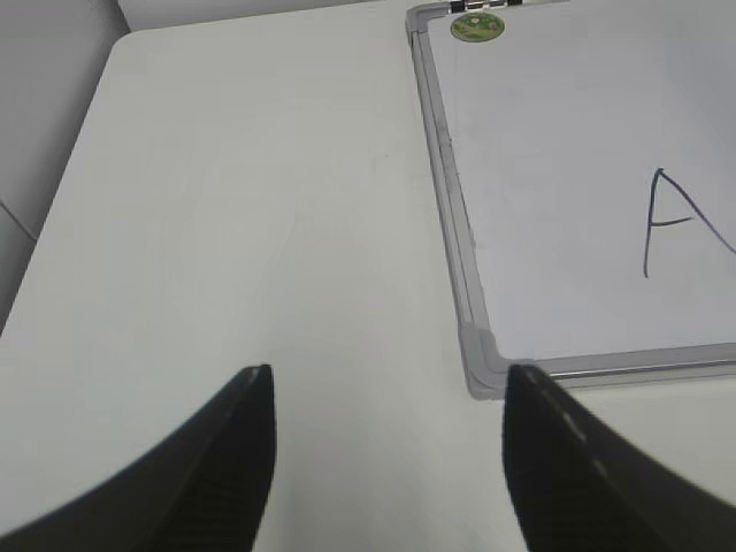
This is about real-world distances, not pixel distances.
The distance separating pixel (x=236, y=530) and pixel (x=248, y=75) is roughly 570 mm.
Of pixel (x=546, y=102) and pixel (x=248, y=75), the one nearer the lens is pixel (x=546, y=102).
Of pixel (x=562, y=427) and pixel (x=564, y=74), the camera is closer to pixel (x=562, y=427).
